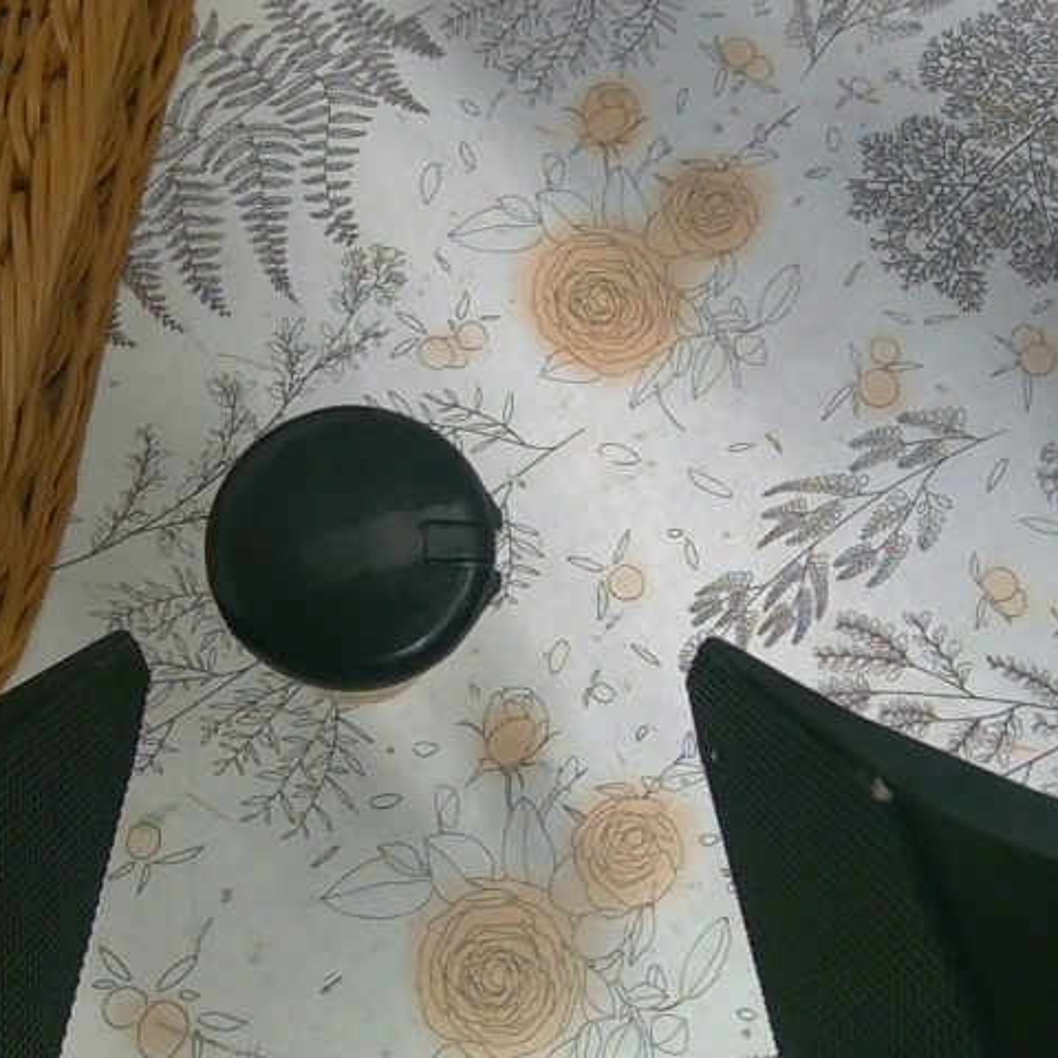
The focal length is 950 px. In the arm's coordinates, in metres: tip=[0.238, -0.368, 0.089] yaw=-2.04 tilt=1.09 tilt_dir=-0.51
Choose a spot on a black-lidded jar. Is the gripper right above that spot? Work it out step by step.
Black-lidded jar: at (349, 547)
Spot straight below the gripper: (420, 658)
Error right in the image: about -0.011 m
Error up in the image: about 0.013 m
Image right, in the arm's axes = (cos(yaw), sin(yaw)) = (cos(-2.04), sin(-2.04)) = (-0.452, -0.892)
Image up, in the arm's axes = (-sin(yaw), cos(yaw)) = (0.892, -0.452)
Move = error right * image right + error up * image up = -0.011 * (-0.452, -0.892) + 0.013 * (0.892, -0.452) = (0.017, 0.004) m
New position = tip + move = (0.238, -0.368) + (0.017, 0.004) = (0.255, -0.364) m
Distance to move = sqrt(0.017^2 + 0.004^2) = 0.017 m
Lined up (within 0.02 m)? 0.017 < 0.02, so yes
